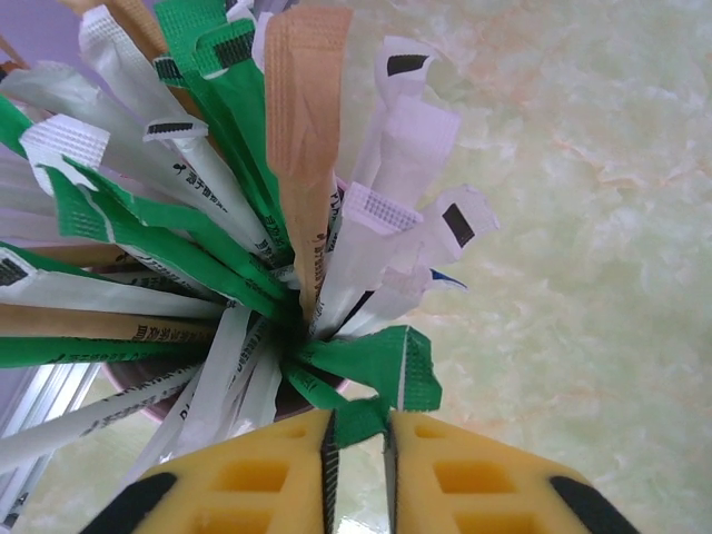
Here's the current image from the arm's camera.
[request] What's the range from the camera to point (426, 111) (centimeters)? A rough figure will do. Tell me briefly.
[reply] In this image, the depth of point (426, 111) is roughly 10 cm.
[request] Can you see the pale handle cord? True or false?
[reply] false
